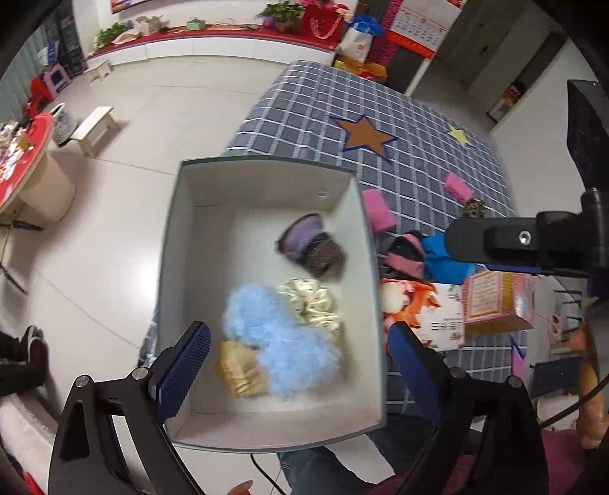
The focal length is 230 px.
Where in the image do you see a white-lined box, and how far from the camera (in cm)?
(267, 166), 24.8 cm

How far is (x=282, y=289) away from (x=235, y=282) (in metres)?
0.06

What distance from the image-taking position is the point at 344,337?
0.28 meters

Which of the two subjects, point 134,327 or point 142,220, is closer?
point 134,327

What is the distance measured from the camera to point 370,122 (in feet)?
1.44

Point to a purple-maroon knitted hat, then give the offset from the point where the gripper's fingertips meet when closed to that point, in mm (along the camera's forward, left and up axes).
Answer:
(312,248), offset (140, -16, 48)

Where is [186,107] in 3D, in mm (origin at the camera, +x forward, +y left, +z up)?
(1073, 679, 916)

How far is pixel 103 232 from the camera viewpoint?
0.78 metres

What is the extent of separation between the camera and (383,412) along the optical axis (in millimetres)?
180

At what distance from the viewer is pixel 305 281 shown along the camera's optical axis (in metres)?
0.29

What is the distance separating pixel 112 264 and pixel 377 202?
3.263 ft

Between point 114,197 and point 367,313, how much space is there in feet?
3.90

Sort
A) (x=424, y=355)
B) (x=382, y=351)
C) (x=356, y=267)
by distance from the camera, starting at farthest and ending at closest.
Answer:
(x=356, y=267) > (x=382, y=351) > (x=424, y=355)

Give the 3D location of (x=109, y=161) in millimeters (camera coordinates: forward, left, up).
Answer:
(887, 1043, 539)

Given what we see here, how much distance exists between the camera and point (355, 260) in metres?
0.26

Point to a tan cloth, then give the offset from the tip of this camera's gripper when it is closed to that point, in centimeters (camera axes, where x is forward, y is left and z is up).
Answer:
[240, 371], offset (8.8, 6.1, -8.2)

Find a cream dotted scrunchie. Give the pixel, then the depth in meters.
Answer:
(316, 303), 0.276 meters

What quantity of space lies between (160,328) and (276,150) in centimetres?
31.9

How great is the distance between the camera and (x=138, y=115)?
3.331 feet

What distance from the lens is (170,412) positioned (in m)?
0.07

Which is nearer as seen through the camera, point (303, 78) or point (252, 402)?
point (252, 402)
